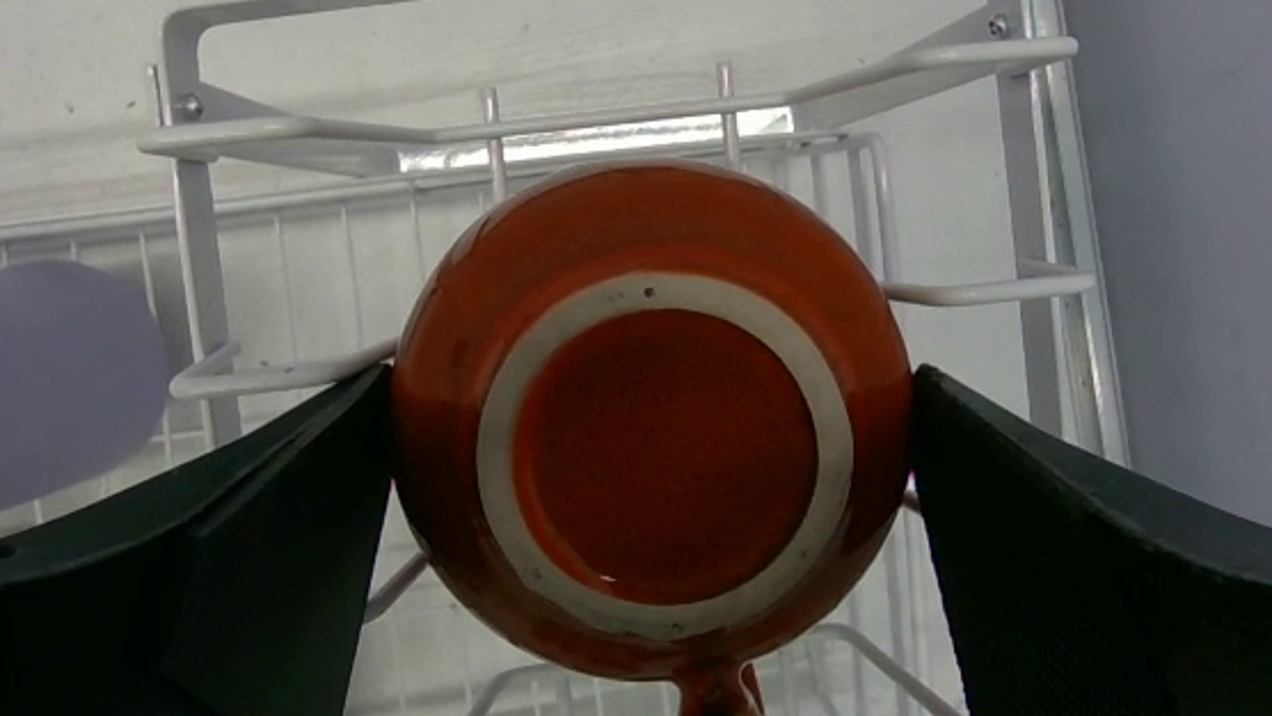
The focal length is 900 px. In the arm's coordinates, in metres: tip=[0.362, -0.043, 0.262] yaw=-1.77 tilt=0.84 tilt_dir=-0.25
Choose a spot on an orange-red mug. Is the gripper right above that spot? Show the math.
Orange-red mug: at (653, 440)
Where the gripper would land: (645, 355)
Error right in the picture ~ -0.001 m
Error up in the picture ~ -0.007 m
Picture right, in the arm's axes = (cos(yaw), sin(yaw)) = (cos(-1.77), sin(-1.77)) = (-0.198, -0.980)
Picture up, in the arm's axes = (-sin(yaw), cos(yaw)) = (0.980, -0.198)
Move = error right * picture right + error up * picture up = -0.001 * (-0.198, -0.980) + (-0.007) * (0.980, -0.198) = (-0.007, 0.002) m
New position = tip + move = (0.362, -0.043) + (-0.007, 0.002) = (0.355, -0.041) m
Length of the move = sqrt((-0.007)**2 + 0.002**2) = 0.007 m
Lined up (within 0.02 m)? 0.007 < 0.02, so yes
